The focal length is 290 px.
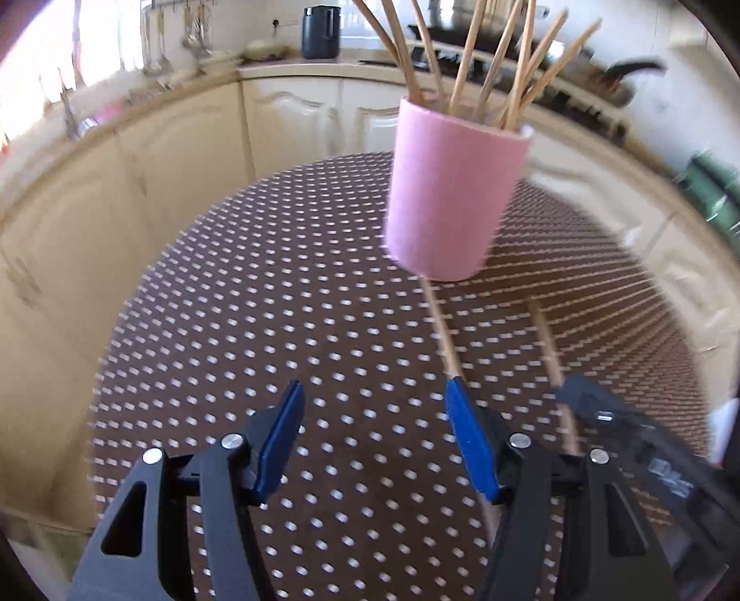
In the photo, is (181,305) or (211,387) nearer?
(211,387)

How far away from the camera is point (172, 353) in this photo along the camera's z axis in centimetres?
14.7

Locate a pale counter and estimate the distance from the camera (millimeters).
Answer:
(296, 68), 557 millimeters

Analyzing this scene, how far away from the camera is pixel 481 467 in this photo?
7.0cm

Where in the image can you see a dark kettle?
(320, 32)

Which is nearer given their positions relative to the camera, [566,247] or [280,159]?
[566,247]

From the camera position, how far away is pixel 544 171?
18.43 inches

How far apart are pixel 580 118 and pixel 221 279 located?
0.854 m

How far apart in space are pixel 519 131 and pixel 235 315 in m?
0.211

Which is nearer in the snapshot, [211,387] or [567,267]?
[211,387]

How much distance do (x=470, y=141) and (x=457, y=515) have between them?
176 millimetres

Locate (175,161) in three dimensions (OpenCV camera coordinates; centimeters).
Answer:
(-57.5, -41.5, 63.5)

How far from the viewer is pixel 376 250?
21.1 centimetres

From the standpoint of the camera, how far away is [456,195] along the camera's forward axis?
13.8 centimetres

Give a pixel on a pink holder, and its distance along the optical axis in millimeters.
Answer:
(451, 198), 140 millimeters

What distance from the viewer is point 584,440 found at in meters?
0.125

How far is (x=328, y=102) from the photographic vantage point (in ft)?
1.999

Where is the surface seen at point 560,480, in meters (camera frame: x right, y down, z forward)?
(0.053, 0.049, 0.055)

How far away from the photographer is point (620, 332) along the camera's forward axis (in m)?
0.181

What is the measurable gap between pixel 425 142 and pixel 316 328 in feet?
0.387
